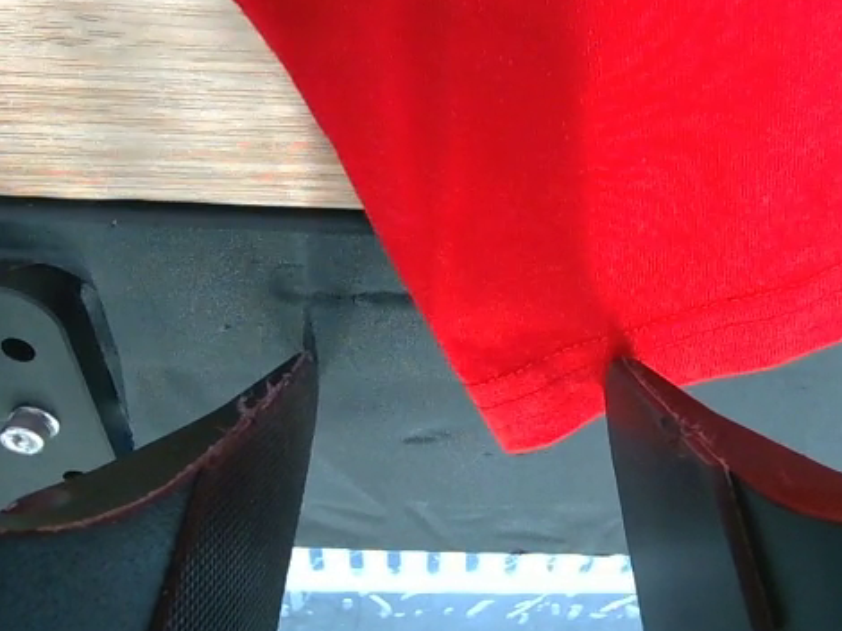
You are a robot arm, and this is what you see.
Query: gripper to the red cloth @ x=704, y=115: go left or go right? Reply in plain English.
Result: Confirmed: right.
